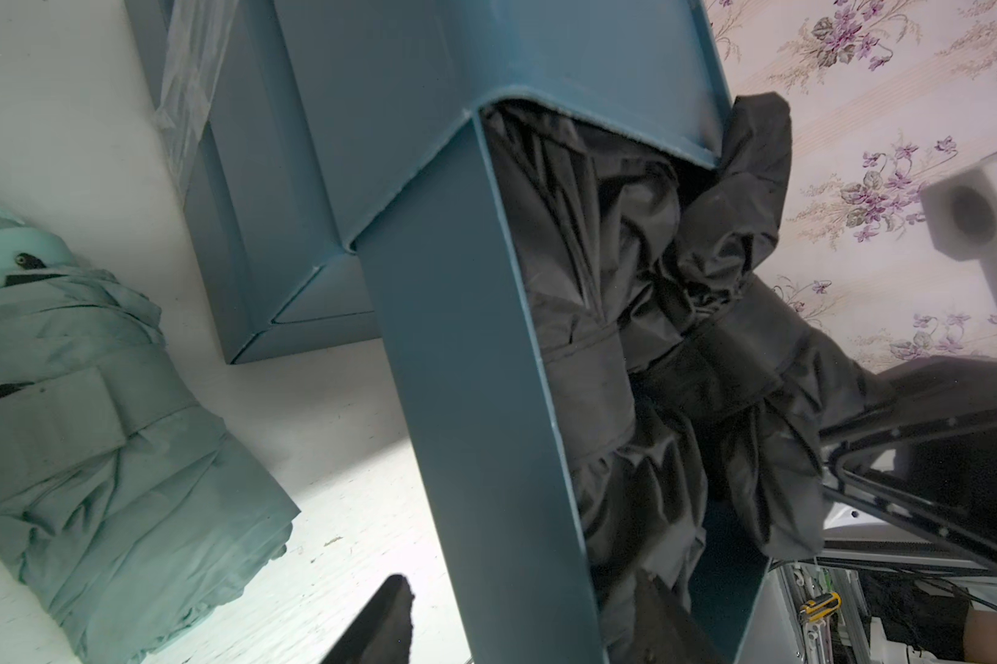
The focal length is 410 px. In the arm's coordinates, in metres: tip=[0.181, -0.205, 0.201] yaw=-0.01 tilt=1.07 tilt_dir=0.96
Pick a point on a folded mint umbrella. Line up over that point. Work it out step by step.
Folded mint umbrella: pixel (99, 456)
Going straight down, the gripper lands at: (273, 551)
Error right in the image ≈ -0.077 m
Error up in the image ≈ 0.035 m
Image right, in the arm's axes = (cos(yaw), sin(yaw)) = (cos(-0.01), sin(-0.01)) = (1.000, -0.010)
Image up, in the arm's axes = (-sin(yaw), cos(yaw)) = (0.010, 1.000)
Move = error right * image right + error up * image up = -0.077 * (1.000, -0.010) + 0.035 * (0.010, 1.000) = (-0.077, 0.036) m
Goal = tip + move = (0.181, -0.205) + (-0.077, 0.036) = (0.104, -0.169) m
Distance to move = sqrt((-0.077)^2 + 0.036^2) = 0.085 m
Already lined up (within 0.02 m)? 0.085 >= 0.02, so no
